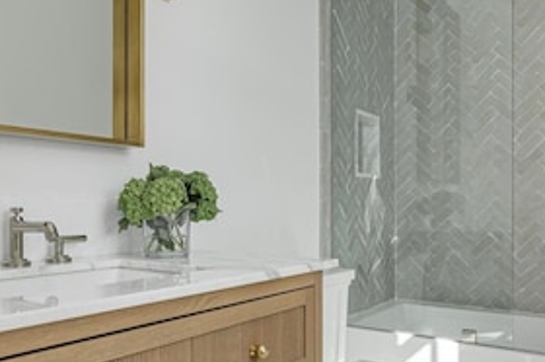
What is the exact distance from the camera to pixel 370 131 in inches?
111

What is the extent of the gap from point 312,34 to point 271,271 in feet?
5.13

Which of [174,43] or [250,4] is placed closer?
[174,43]

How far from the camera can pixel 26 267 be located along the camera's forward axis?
1250mm

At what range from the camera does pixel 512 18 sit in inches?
119

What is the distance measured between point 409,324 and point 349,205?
1.94 ft

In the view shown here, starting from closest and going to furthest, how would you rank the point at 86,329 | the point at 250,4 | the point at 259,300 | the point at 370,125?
1. the point at 86,329
2. the point at 259,300
3. the point at 250,4
4. the point at 370,125

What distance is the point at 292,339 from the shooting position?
1.29m

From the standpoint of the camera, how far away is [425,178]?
2918mm

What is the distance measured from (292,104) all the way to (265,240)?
59 cm

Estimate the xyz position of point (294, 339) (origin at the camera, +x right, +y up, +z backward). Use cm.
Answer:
(5, -36, -130)

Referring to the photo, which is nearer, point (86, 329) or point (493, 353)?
point (86, 329)

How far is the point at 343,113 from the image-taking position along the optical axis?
2677 millimetres

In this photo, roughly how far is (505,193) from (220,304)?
7.18 ft

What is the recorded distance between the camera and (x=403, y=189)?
2939 millimetres

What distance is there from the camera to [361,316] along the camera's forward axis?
8.52 ft

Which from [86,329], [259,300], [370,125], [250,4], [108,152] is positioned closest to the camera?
[86,329]

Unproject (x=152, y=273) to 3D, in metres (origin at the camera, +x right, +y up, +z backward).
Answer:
(-0.26, -0.20, -1.27)

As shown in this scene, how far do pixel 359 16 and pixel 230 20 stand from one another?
0.96 meters

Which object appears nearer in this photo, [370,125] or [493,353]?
[493,353]

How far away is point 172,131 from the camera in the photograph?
1767 millimetres

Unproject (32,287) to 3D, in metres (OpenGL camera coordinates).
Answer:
(-0.47, -0.21, -1.14)

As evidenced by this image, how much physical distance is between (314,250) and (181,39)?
3.48 feet
